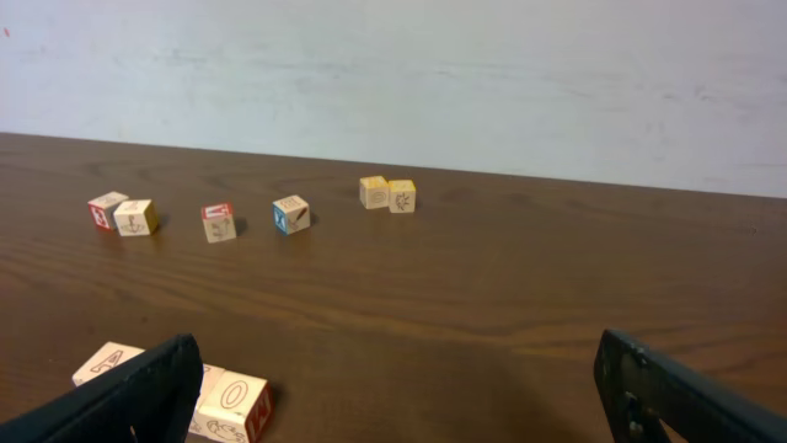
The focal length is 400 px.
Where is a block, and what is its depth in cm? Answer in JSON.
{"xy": [105, 203], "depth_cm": 42.8}
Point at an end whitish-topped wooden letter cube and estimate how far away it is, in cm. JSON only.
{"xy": [135, 215], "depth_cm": 41.8}
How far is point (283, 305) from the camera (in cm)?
34.2
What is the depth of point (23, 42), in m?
0.607
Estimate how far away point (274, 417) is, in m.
0.255
